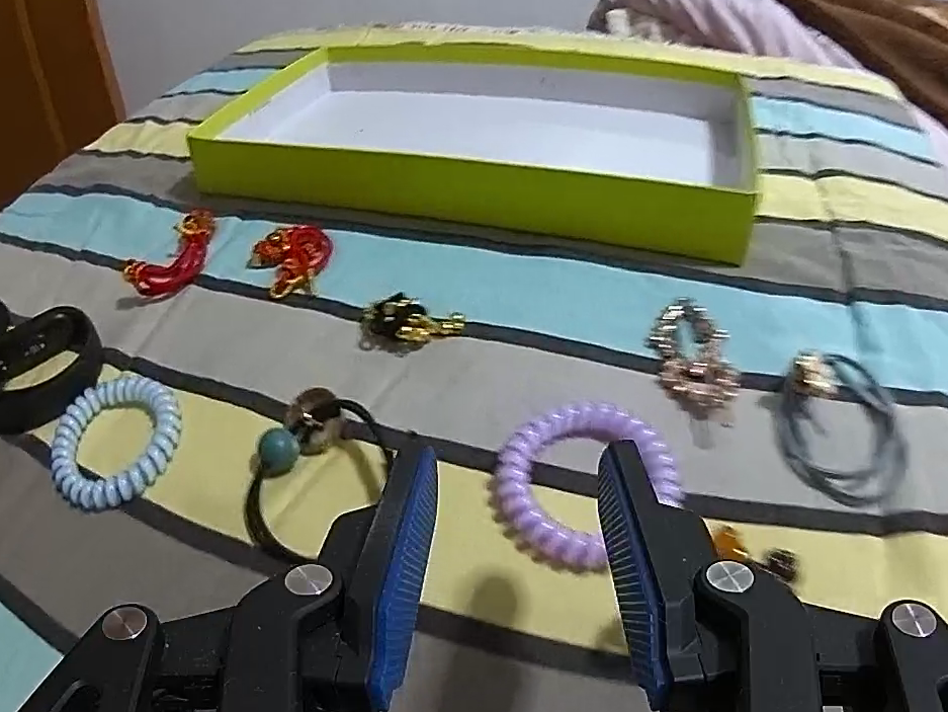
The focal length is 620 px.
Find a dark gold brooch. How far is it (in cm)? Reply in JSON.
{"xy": [407, 324], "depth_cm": 21.3}
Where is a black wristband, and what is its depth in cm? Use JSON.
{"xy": [37, 365], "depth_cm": 20.9}
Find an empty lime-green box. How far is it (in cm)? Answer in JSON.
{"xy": [478, 192], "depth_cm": 25.4}
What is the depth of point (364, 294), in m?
0.236
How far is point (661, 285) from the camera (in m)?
0.235
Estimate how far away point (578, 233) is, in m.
0.255
